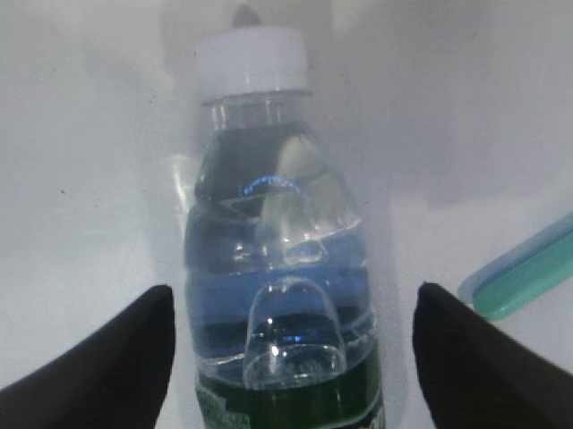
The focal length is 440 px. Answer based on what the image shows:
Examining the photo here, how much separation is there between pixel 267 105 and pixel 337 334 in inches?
3.24

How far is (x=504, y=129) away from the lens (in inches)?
6.57

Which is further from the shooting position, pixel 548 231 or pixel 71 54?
pixel 548 231

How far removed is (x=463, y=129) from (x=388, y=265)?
5.9cm

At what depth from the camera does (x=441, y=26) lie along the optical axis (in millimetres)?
158

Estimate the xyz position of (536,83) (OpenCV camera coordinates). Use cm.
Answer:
(9.2, -4.3, 16.5)

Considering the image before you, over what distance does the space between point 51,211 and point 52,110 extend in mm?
36

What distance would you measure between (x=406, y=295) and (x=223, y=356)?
0.08 meters

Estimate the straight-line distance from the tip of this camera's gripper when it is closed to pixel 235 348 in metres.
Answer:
0.02

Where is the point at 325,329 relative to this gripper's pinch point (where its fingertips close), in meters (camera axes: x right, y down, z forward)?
(0.009, 0.005, 0.003)

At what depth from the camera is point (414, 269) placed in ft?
0.57

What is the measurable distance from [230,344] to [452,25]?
0.13 metres

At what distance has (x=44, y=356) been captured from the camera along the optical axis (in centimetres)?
17.1

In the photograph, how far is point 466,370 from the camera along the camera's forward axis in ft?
0.30

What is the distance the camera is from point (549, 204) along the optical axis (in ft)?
0.57

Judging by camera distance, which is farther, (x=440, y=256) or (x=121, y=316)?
(x=440, y=256)

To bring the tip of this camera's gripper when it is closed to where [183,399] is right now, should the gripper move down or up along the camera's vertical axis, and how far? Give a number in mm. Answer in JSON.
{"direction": "down", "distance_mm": 49}

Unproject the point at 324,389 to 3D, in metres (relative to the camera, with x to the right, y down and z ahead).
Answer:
(0.010, 0.051, 0.120)

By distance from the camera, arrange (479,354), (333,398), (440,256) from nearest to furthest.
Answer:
(479,354), (333,398), (440,256)

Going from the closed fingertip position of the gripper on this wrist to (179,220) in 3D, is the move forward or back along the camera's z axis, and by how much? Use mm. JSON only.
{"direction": "forward", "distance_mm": 44}

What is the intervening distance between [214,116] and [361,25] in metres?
0.06

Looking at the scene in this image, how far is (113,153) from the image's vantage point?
0.517 ft

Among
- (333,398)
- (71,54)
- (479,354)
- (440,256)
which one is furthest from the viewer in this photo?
(440,256)

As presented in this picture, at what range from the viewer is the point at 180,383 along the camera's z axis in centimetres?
17.7

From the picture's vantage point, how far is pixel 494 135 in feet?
0.55

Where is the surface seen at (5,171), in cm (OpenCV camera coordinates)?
(-9.9, -1.0, 15.6)

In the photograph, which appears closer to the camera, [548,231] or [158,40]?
[158,40]
